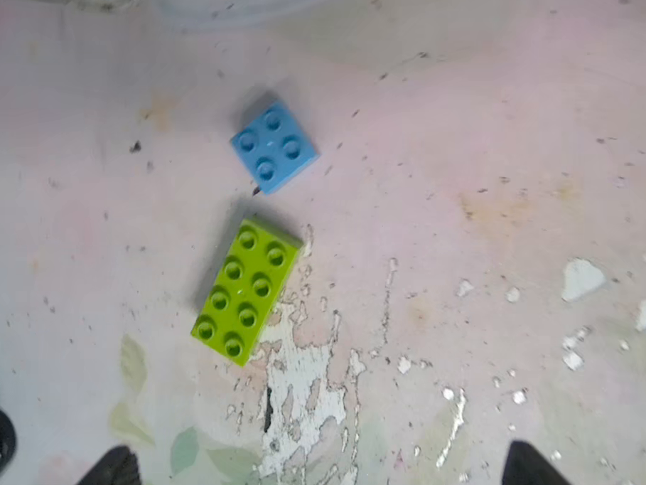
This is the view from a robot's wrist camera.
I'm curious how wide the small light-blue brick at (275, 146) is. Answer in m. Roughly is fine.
For the small light-blue brick at (275, 146), the width is 0.03 meters.
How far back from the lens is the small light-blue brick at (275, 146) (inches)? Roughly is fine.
The small light-blue brick at (275, 146) appears at a camera distance of 10 inches.
